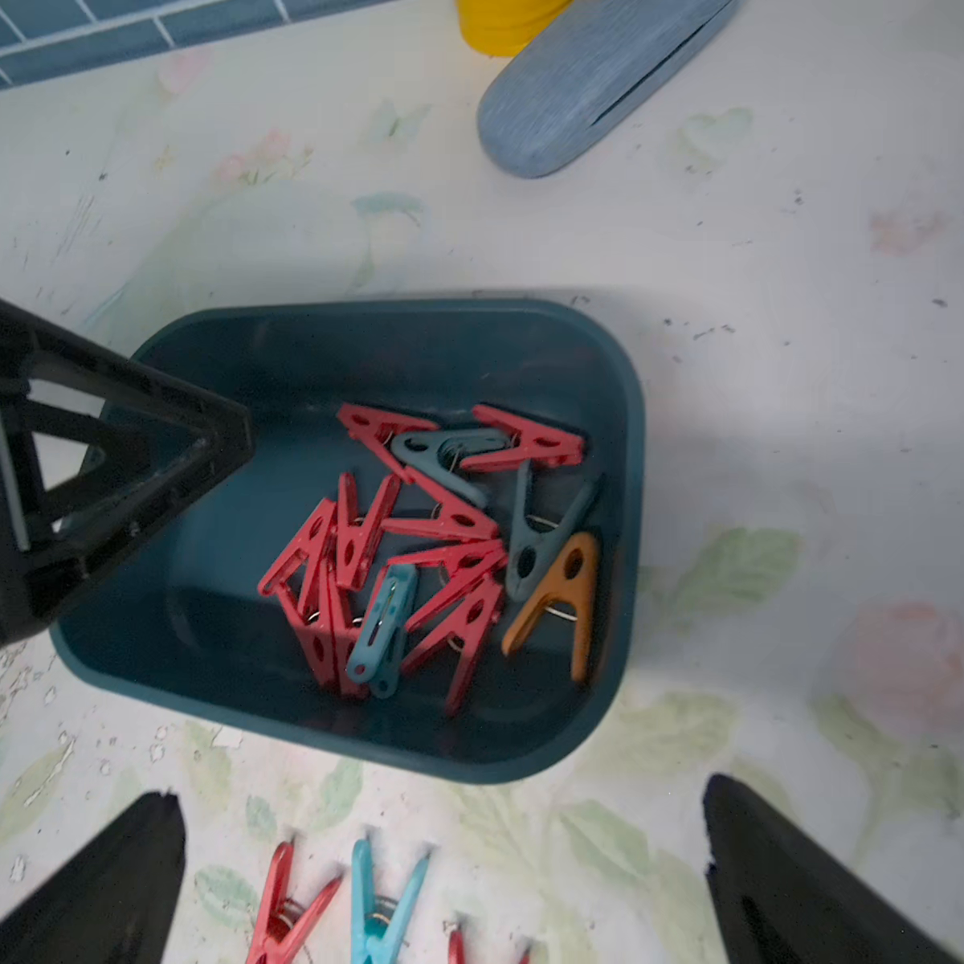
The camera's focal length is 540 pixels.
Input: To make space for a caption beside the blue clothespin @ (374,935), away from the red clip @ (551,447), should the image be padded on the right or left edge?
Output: Left
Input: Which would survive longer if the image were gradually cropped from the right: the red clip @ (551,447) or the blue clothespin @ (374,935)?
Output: The blue clothespin
